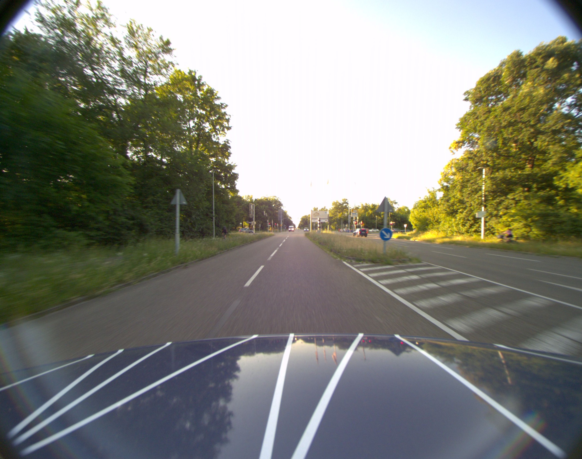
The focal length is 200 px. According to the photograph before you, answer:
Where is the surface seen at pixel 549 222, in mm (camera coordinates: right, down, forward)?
(22185, -805, 17646)

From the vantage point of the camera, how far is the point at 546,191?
19897 millimetres

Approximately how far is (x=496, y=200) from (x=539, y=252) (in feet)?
38.7

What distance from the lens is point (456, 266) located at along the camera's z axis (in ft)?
29.3

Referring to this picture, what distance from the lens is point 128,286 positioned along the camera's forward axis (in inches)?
235

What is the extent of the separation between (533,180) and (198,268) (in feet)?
104

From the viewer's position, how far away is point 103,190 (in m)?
9.94

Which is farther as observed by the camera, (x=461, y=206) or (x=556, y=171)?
(x=461, y=206)

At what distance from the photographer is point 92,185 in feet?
33.0

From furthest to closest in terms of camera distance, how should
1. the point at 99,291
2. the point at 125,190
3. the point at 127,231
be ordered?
the point at 127,231 > the point at 125,190 > the point at 99,291

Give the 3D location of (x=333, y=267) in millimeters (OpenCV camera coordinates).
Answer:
(1755, 1508, 8737)

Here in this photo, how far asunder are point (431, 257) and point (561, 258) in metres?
8.49

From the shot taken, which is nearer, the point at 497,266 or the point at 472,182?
the point at 497,266

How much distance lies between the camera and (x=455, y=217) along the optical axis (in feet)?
94.8

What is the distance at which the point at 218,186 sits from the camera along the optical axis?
28.4 meters

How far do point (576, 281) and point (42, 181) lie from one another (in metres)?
19.6

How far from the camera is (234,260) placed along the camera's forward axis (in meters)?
11.0

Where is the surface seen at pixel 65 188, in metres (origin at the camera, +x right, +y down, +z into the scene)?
(-9.25, -1.77, 8.34)

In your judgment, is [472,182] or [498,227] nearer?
[498,227]

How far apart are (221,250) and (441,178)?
37217 mm

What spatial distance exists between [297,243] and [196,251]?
11034 mm

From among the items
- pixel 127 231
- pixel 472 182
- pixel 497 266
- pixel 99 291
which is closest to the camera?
pixel 99 291

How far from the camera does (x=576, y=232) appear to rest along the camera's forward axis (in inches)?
641
